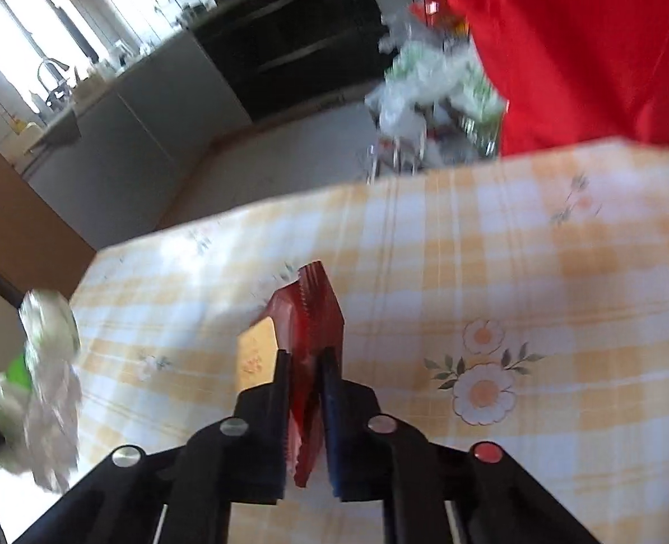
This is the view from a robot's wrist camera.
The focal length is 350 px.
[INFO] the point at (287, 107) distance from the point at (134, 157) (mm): 860
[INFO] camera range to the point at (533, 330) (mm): 195
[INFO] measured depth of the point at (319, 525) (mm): 169
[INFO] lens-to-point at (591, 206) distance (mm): 224
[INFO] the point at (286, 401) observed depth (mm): 91
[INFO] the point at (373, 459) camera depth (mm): 73
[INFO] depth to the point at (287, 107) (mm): 1747
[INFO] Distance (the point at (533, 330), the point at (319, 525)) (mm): 181
